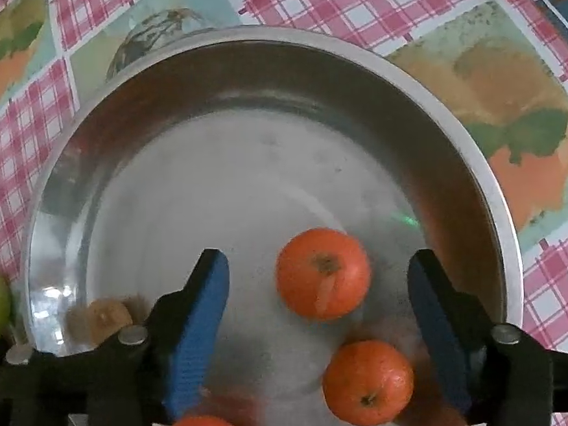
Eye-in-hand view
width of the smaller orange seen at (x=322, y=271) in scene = 37mm
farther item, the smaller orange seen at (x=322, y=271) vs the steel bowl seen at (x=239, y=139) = the steel bowl
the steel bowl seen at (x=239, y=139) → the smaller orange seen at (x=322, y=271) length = 81mm
